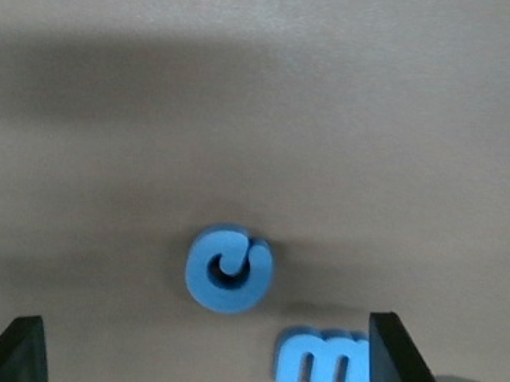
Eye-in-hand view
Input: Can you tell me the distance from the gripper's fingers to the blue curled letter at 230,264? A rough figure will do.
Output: ~4 cm
